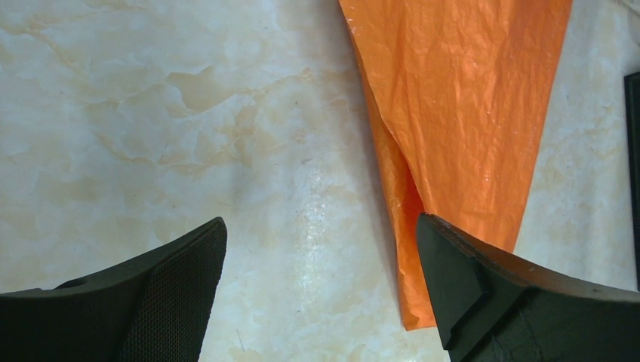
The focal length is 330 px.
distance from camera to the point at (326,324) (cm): 27.6
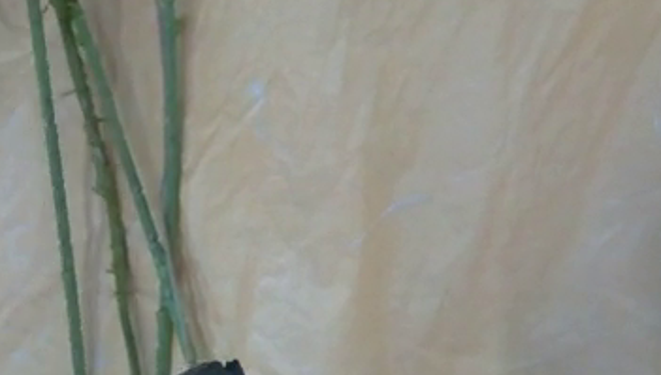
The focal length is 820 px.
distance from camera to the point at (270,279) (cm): 30.9
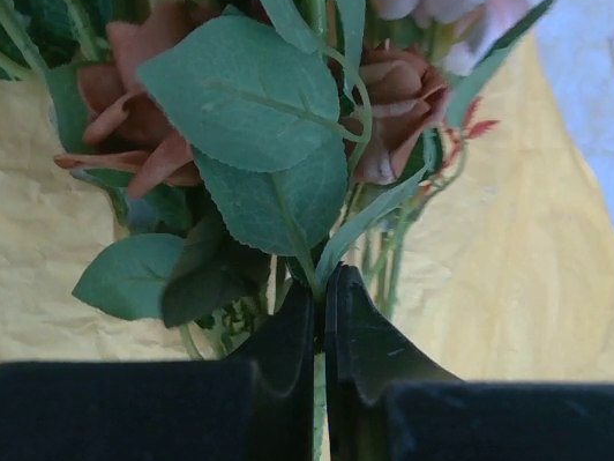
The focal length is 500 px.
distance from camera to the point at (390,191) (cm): 14.1
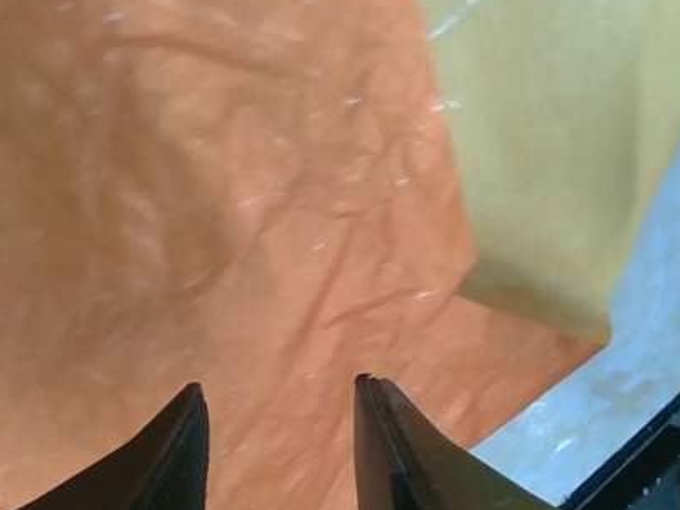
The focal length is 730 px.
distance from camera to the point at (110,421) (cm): 20.5
